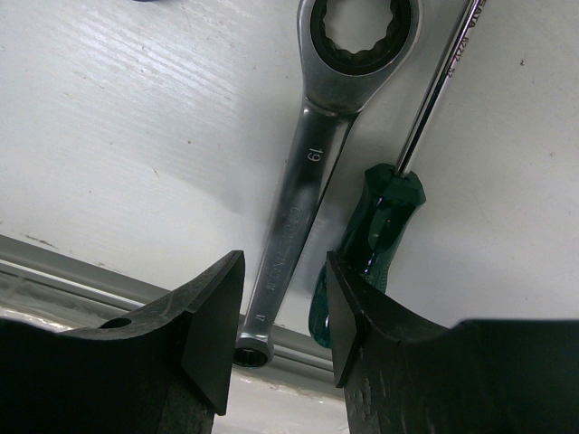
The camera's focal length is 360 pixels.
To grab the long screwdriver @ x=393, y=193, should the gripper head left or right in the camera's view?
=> right
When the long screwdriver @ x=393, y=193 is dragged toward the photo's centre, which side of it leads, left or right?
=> left
